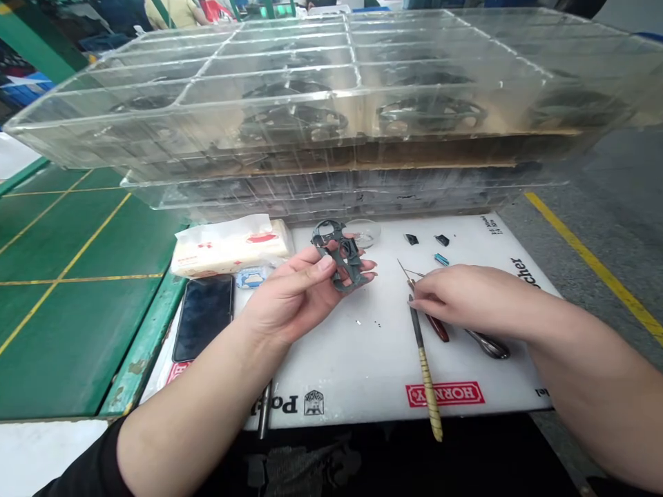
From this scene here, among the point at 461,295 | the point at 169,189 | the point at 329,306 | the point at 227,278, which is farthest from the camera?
the point at 227,278

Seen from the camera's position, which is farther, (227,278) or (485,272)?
(227,278)

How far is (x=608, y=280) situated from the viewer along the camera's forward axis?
1.07 meters

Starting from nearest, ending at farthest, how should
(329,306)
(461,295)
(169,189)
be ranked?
(461,295) → (329,306) → (169,189)

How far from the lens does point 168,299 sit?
39.1cm

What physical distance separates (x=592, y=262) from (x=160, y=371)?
190.7cm

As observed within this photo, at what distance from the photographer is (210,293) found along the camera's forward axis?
36.8cm

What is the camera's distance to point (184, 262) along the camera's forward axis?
0.35 meters

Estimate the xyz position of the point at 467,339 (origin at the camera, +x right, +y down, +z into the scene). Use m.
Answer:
(0.182, 0.163, 0.276)

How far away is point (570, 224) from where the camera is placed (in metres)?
1.27

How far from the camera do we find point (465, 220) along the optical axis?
0.41 meters

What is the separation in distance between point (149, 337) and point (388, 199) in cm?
46.6

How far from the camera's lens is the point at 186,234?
34.2cm

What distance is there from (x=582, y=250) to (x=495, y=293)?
5.384ft

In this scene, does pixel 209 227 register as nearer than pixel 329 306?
No

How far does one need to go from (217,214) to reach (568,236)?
1.84 metres

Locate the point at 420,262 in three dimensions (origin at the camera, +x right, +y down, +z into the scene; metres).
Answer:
(0.153, 0.032, 0.360)

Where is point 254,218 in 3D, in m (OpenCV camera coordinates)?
(-0.120, -0.063, 0.355)

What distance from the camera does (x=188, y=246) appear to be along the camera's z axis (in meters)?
0.36

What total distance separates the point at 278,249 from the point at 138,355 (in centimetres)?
29.3

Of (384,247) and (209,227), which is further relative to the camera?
(384,247)

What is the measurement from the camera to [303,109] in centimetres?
20.0

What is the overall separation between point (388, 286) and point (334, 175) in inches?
9.13
